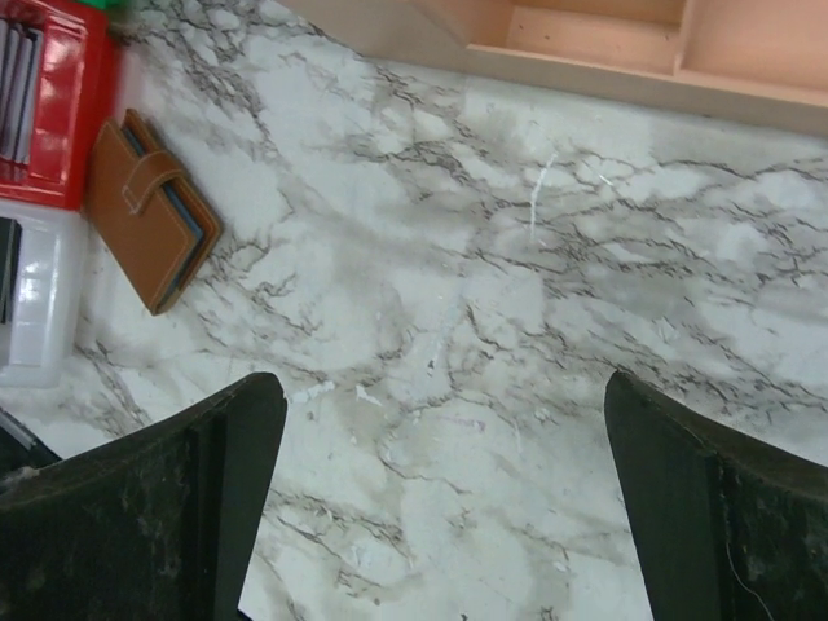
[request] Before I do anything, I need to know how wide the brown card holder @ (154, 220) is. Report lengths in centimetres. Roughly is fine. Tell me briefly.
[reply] Width-wise, the brown card holder @ (154, 220) comes in at 11 cm.
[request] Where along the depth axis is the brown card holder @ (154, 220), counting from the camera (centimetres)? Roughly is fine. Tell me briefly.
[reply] Relative to the camera, the brown card holder @ (154, 220) sits at a depth of 33 cm.
